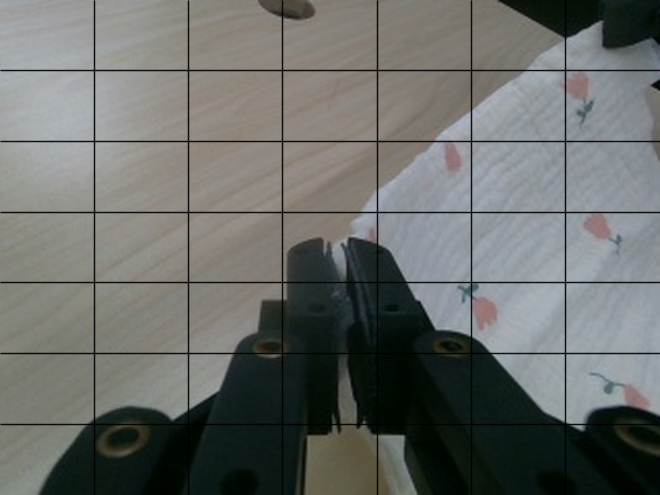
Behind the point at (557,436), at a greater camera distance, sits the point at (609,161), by 8.2 inches.
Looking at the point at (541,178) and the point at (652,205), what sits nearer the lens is the point at (541,178).
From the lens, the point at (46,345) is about 6.2 inches away.
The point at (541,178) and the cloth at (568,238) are 1.5 inches apart.
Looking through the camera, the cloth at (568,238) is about 9.9 inches away.
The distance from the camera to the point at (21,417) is 5.6 inches.
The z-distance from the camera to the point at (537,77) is 9.3 inches.
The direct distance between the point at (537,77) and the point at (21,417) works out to 10.7 inches.
